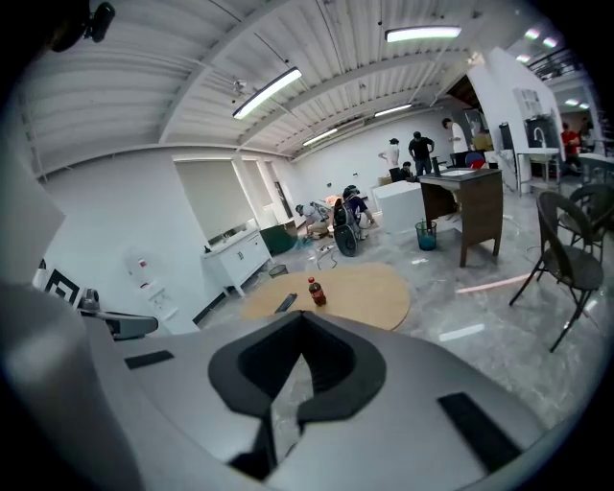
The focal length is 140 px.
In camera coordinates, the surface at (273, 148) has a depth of 166.7 inches.
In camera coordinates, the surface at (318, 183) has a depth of 205.1 inches.
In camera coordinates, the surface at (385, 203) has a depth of 75.7 inches.
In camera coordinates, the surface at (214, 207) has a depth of 99.5 inches.
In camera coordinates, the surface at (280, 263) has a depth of 105.7 inches.
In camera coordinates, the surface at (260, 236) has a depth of 103.0 inches.
